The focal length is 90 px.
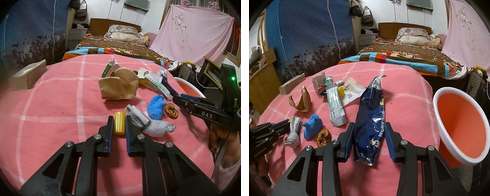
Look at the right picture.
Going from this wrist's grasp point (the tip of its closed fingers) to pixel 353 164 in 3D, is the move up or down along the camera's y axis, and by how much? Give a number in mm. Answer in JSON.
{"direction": "down", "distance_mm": 35}

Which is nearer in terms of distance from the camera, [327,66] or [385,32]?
[327,66]

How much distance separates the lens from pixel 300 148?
0.319 feet

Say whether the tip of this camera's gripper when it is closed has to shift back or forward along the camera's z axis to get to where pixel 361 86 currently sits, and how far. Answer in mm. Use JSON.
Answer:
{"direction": "forward", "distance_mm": 30}

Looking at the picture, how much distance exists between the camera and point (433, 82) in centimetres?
53.6

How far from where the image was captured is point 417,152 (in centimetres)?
6.2

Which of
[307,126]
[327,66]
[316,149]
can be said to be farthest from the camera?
[327,66]

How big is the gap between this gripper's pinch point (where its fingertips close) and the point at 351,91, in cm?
6.9

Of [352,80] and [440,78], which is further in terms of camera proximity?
[440,78]

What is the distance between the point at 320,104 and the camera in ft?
0.556

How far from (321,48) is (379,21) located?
184.1cm

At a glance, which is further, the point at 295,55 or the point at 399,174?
the point at 295,55

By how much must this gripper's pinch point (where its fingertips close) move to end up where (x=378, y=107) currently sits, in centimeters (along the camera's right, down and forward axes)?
(1.4, -2.6, 0.3)

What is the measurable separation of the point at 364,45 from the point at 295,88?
6.645 feet

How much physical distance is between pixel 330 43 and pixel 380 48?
0.670 m

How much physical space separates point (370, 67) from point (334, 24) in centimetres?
122.9

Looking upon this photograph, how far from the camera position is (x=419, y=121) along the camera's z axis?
116 mm

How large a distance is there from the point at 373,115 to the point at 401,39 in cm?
190.8

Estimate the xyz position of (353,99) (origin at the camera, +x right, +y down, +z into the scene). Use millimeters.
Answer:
(-25, -3, 151)

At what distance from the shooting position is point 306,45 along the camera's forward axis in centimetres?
63.7

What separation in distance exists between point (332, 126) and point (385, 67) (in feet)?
0.667

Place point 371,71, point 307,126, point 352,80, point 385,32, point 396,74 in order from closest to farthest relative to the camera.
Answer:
point 307,126
point 352,80
point 396,74
point 371,71
point 385,32

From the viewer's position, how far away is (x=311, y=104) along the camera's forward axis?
0.173 meters

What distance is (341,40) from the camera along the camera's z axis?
1.124 metres

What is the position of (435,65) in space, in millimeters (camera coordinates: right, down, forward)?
(471, -246, 493)

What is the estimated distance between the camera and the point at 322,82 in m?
0.197

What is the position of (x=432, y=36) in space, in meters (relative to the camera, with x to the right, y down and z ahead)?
(1.366, -1.386, 1.270)
